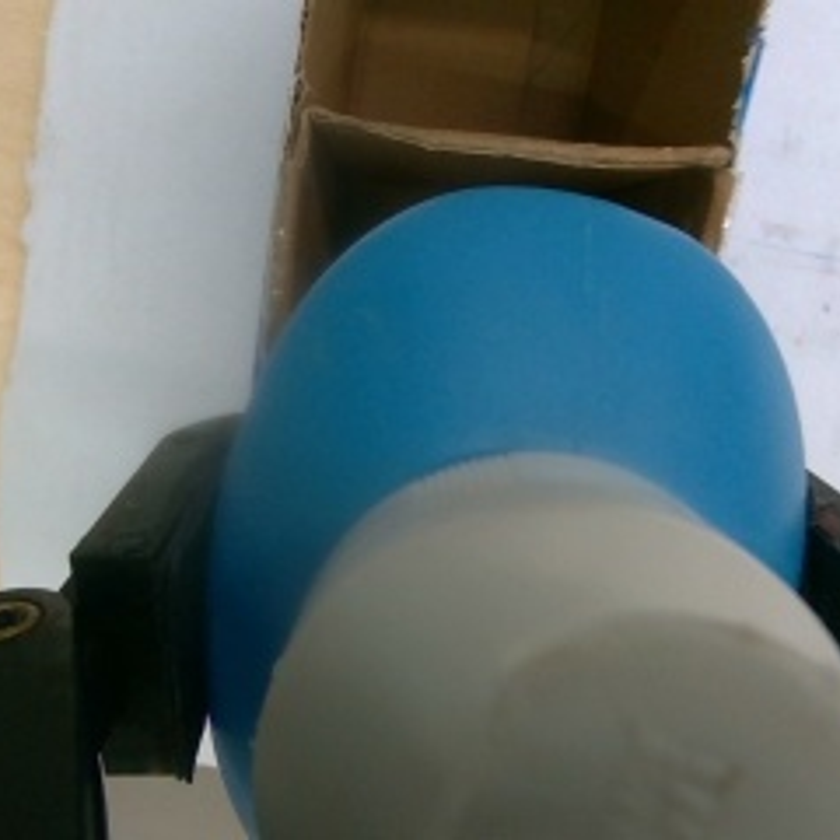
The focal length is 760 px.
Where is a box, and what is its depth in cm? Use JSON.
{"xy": [568, 96], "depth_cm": 31.5}
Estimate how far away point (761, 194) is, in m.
0.326
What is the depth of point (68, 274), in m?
0.340
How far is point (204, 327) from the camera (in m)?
0.341
